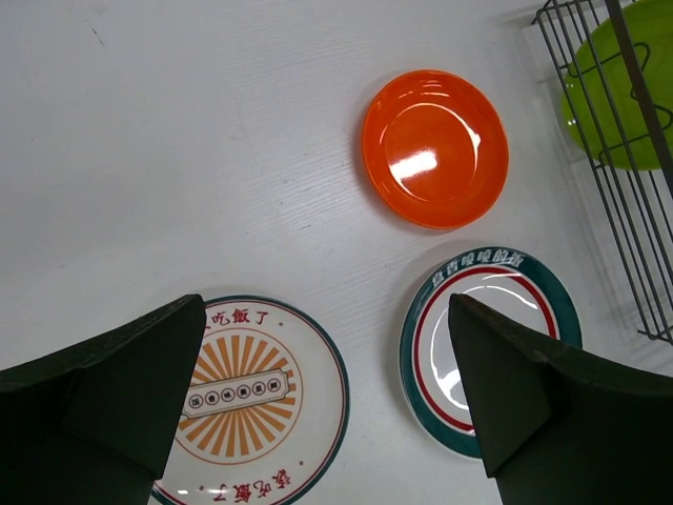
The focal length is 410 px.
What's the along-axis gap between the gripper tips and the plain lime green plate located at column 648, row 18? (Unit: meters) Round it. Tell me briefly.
0.31 metres or so.
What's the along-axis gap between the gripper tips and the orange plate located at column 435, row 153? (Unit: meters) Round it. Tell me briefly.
0.25 metres or so.
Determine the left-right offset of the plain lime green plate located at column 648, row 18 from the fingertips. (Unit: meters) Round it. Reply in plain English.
0.28 metres to the right to line up with the plain lime green plate located at column 648, row 18.
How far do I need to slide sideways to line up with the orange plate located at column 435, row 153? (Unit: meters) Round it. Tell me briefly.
0.10 metres to the right or so.
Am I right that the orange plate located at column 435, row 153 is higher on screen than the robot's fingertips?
Yes.
